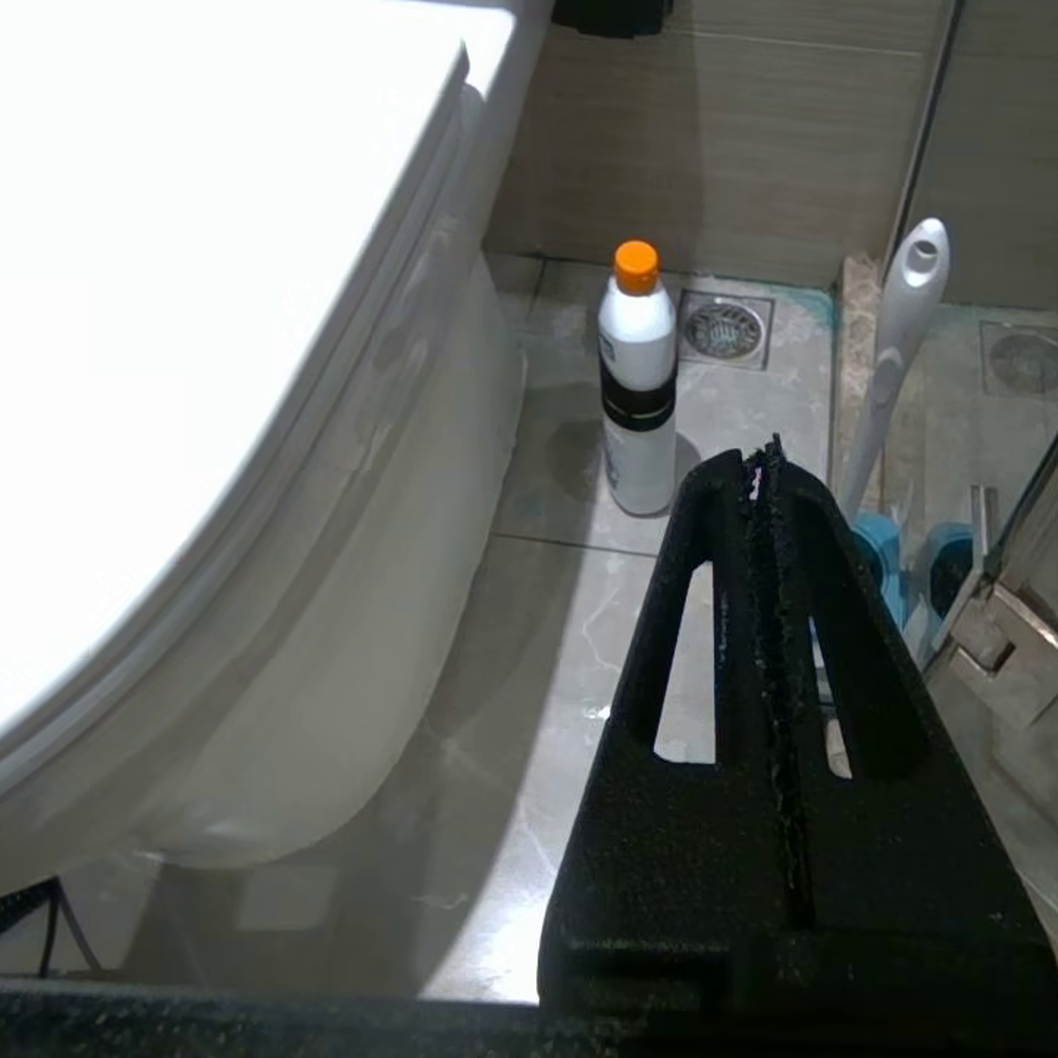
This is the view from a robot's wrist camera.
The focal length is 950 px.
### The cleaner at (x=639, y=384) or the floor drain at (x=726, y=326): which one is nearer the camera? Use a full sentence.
Of the cleaner at (x=639, y=384) and the floor drain at (x=726, y=326), the lower depth value goes to the cleaner.

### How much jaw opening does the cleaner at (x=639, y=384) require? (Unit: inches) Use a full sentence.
Width-wise, the cleaner at (x=639, y=384) comes in at 2.4 in.

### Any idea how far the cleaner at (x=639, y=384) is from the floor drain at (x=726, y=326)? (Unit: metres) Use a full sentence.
The distance separating the cleaner at (x=639, y=384) and the floor drain at (x=726, y=326) is roughly 0.316 m.

